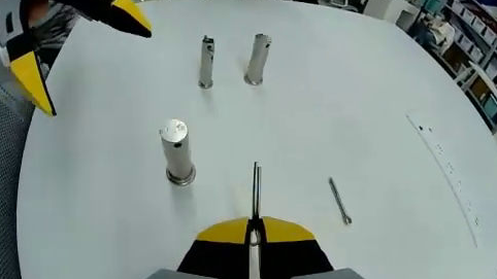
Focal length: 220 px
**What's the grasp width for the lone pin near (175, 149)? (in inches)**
About 0.7 inches.

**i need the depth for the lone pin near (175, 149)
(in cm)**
That's 14.1 centimeters.

